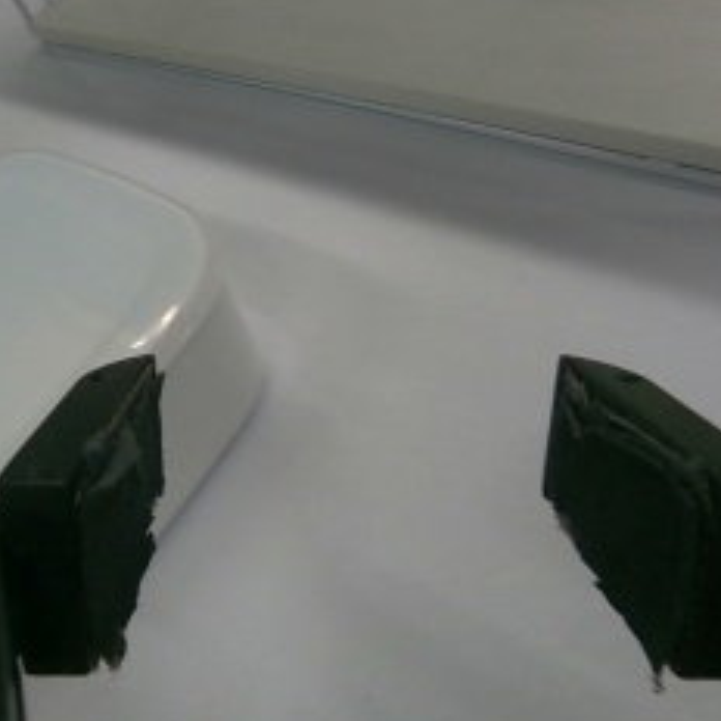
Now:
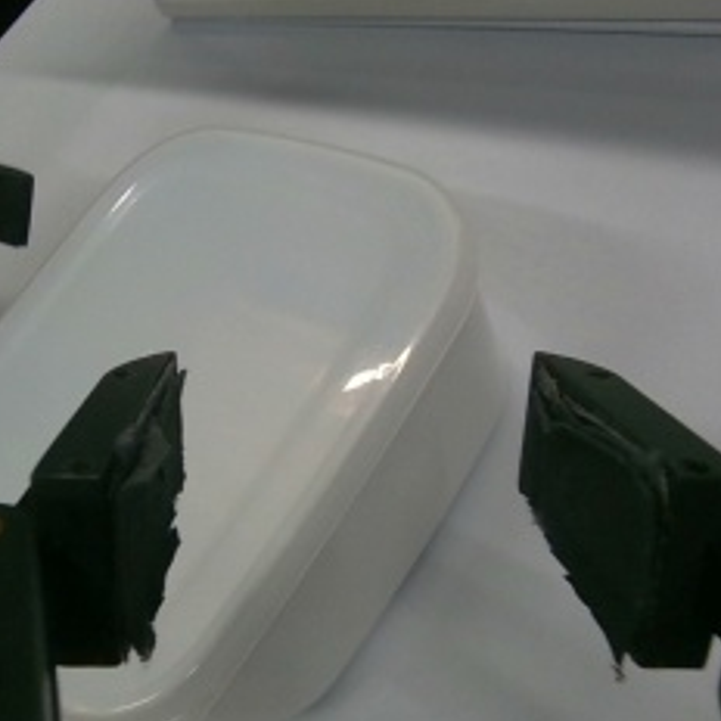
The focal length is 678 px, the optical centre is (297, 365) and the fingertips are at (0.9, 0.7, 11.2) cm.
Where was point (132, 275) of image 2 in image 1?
out of view
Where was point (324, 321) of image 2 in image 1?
[102, 314]
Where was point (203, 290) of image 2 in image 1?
[10, 284]
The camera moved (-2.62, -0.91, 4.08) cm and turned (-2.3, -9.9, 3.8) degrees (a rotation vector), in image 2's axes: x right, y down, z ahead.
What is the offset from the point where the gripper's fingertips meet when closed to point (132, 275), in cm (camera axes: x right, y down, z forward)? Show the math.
Same point in image 1: out of view, so can't triangulate
Depth ≈ 16.9 cm
Right of the camera = (x - centre x) * depth / focal length = (132 - 297) * 16.9 / 678 = -4.1 cm
Down from the camera = (y - centre y) * depth / focal length = (275 - 365) * 16.9 / 678 = -2.2 cm
Offset = (right, down, depth) - fingertips = (-4.1, -2.2, 16.9) - (0.9, 0.7, 11.2) = (-5.0, -2.9, 5.7) cm
Between the fingers? no
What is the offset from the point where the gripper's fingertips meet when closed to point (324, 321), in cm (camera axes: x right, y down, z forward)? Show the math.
Same point in image 1: (102, 314)
Lens distortion: small
With the camera's turn undone = (102, 314) rotated by (2.3, 9.9, -3.8) degrees = (220, 298)
Disparity in x = 220 - 324 = -104 px
Pixels from centre = 220 - 297 = -77 px
Depth = (focal length * move right - pixels from centre * move ahead) / disparity = (678 * (-2.62) - (-77) * 4.08) / (-104) = (-1776.36 - (-314.16)) / (-104) = -1462.2 / (-104) = 14.1 cm
Right of the camera = (x - centre x) * depth / focal length = (324 - 297) * 14.1 / 678 = 0.6 cm
Down from the camera = (y - centre y) * depth / focal length = (321 - 365) * 14.1 / 678 = -0.9 cm
Offset = (right, down, depth) - fingertips = (0.6, -0.9, 14.1) - (0.9, 0.7, 11.2) = (-0.3, -1.6, 2.9) cm
Between the fingers? no
